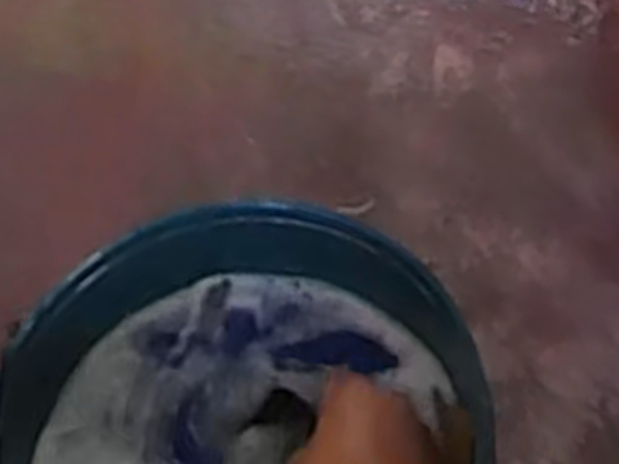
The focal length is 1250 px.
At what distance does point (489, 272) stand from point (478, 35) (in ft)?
0.908

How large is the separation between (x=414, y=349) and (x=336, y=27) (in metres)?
0.530

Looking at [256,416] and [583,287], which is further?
[583,287]

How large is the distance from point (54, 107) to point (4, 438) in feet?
1.816

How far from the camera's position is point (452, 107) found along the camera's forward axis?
49.05 inches

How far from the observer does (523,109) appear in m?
1.234

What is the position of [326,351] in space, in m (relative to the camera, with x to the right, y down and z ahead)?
(0.012, 0.084, 0.889)

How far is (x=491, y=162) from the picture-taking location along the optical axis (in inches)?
47.42

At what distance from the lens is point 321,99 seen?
4.122ft

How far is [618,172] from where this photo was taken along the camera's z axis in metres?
1.166

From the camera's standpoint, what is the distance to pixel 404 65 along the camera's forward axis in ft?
4.177

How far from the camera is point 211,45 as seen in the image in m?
1.297

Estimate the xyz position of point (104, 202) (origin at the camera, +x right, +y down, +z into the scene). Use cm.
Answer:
(-19.6, -2.8, 120.5)

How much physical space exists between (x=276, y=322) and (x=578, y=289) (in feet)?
1.162

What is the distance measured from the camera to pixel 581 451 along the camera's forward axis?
1078 millimetres

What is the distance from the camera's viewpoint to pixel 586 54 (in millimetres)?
1260

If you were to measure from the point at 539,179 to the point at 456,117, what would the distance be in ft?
0.365

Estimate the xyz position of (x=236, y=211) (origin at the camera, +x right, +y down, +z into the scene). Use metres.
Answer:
(-0.049, -0.014, 0.838)

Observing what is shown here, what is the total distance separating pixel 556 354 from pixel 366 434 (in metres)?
0.391
